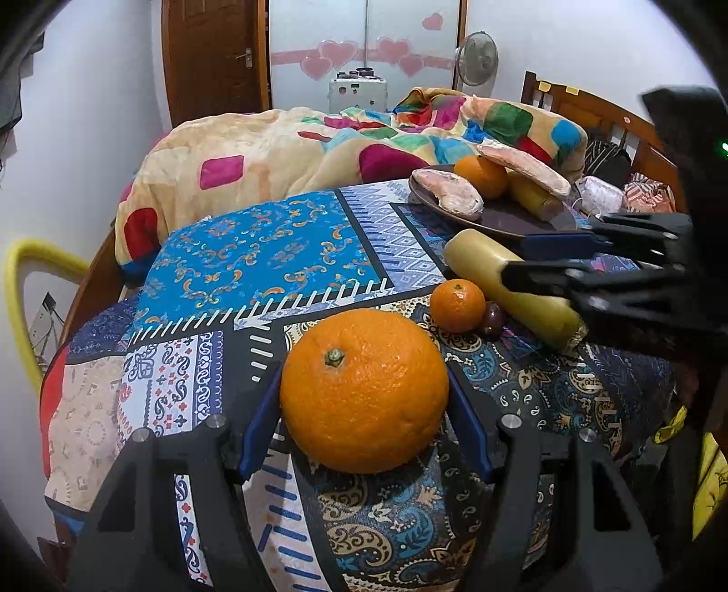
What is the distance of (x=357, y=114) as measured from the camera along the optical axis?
91.4cm

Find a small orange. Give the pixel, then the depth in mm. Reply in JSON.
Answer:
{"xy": [457, 305], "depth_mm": 149}

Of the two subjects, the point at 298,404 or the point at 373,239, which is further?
the point at 373,239

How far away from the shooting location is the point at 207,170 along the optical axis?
1.457ft

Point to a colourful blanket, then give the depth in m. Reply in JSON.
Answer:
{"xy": [282, 150], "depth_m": 0.478}

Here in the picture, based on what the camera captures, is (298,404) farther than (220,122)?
No

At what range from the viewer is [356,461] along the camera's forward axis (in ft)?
0.26

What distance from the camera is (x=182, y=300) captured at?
0.18 metres

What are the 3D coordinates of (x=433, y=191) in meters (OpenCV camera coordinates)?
(0.070, -0.104, 0.267)

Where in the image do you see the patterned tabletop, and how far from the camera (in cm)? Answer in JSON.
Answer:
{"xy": [255, 255], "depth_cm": 22.0}

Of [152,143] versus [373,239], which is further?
[152,143]

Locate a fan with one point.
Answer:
(477, 59)

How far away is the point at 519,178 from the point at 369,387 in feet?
0.96

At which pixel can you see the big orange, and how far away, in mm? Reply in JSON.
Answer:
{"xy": [364, 390], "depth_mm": 82}

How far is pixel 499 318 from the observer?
6.08 inches

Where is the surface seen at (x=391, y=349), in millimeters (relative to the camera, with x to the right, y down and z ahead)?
(9, 19, 92)

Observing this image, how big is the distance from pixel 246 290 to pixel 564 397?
0.22 metres

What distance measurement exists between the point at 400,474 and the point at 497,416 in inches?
2.14

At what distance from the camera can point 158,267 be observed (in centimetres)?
21.5

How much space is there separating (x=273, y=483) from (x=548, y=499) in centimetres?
12.7

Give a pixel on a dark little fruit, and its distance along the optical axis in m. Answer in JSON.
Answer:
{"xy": [492, 319], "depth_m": 0.154}

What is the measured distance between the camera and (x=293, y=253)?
8.68 inches

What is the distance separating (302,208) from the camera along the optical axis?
27.4 centimetres
